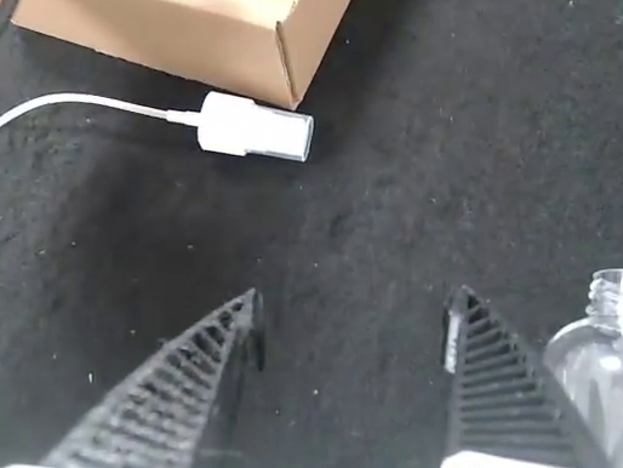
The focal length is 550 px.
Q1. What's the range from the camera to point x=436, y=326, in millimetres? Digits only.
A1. 193

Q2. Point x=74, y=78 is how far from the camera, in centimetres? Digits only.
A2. 23.8

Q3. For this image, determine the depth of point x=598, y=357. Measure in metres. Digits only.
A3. 0.154

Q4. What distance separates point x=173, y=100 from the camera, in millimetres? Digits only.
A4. 231

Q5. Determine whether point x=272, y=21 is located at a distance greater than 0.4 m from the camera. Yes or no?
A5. No

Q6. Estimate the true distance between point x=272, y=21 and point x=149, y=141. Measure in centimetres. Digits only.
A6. 7.6

